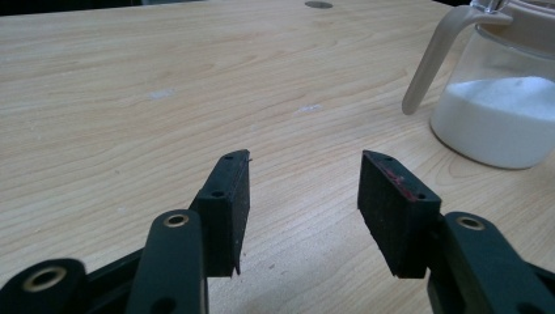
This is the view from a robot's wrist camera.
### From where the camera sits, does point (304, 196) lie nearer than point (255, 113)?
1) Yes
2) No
1

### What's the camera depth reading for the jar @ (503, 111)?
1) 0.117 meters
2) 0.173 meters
2

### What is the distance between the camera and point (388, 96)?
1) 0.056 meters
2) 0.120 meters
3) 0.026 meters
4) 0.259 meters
4

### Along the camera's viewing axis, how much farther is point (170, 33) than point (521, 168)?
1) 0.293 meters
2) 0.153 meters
2

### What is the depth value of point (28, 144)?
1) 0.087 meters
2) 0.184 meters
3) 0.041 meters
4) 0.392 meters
2

